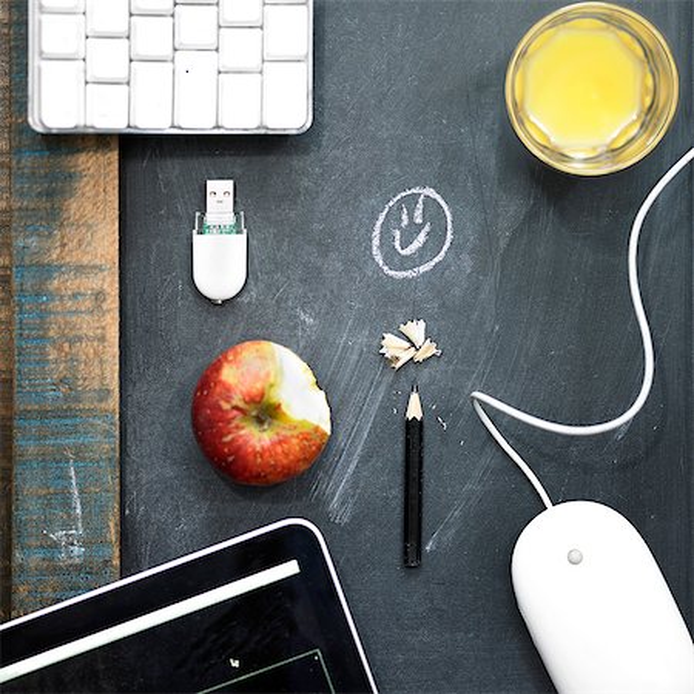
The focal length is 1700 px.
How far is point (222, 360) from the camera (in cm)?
70.4
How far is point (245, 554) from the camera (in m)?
0.700
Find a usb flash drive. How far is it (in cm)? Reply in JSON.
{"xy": [219, 245], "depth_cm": 71.5}
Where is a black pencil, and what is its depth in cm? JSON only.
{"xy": [414, 480], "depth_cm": 72.2}
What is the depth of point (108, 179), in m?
0.710
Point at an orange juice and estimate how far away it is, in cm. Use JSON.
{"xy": [585, 87], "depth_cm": 69.8}
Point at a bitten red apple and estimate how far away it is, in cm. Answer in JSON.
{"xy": [259, 414], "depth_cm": 69.9}
